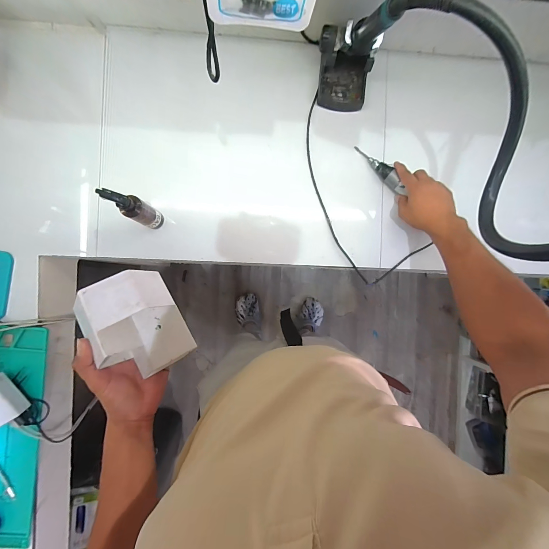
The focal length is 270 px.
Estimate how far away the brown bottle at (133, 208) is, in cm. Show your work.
Opposite edges: (95, 189), (163, 223)
Actual size ≈ 13.6 cm
Apparent size = √((163 − 95)² + (223 − 189)²) = 76 px
Distance = focal length × actual size / apparent size = 270 × 13.6 / 76 = 48.3 cm
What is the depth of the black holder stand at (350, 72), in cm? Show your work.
Opposite edges: (352, 20), (326, 109)
Actual size ≈ 18.1 cm
Apparent size = √((352 − 326)² + (109 − 20)²) = 93 px
Distance = focal length × actual size / apparent size = 270 × 18.1 / 93 = 52.5 cm
